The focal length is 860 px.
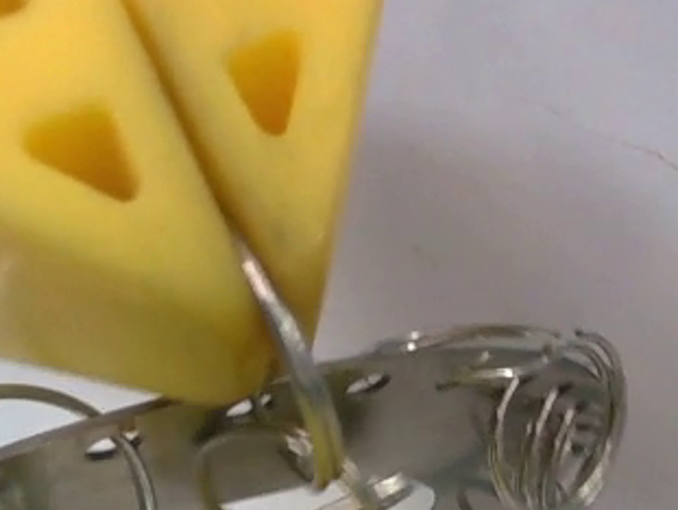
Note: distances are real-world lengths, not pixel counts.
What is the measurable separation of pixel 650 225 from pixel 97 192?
0.333m

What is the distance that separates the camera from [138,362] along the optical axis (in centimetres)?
5.6

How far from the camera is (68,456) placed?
9.4 centimetres

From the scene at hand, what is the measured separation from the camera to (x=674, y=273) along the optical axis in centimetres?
33.6

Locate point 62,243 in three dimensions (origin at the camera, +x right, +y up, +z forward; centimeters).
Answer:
(-1.5, 0.1, 4.7)

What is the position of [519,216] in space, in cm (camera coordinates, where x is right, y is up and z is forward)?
(7.2, 1.5, 34.2)

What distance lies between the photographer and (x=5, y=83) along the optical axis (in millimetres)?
47

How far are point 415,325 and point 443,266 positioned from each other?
30mm

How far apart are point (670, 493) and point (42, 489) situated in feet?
0.778

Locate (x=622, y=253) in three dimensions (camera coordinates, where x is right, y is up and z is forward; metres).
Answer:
(0.112, 0.000, 0.338)

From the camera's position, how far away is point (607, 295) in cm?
32.4

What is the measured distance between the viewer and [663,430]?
0.291 m

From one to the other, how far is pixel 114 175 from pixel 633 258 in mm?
314

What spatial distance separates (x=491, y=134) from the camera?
36.8 cm

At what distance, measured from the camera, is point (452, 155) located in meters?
0.358

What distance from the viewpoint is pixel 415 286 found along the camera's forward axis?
31.4 centimetres
